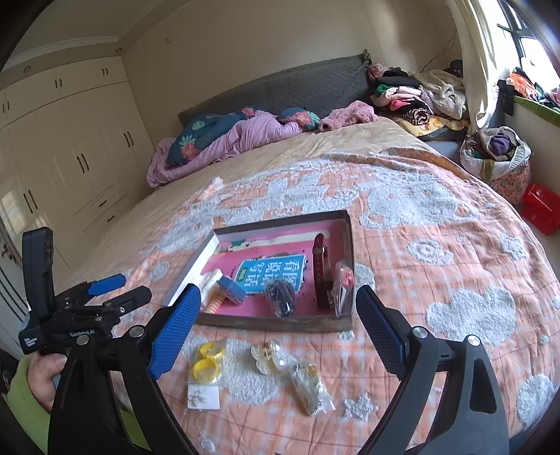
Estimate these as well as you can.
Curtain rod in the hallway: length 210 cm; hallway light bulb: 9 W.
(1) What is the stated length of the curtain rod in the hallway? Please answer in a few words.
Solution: 210 cm
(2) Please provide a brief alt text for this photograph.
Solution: Gripper above small items on a bed
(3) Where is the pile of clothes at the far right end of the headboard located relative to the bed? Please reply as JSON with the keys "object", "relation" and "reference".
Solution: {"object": "pile of clothes", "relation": "next to", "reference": "bed"}
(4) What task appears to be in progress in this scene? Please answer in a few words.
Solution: Sorting small items into a box
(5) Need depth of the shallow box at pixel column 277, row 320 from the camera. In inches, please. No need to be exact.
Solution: 10
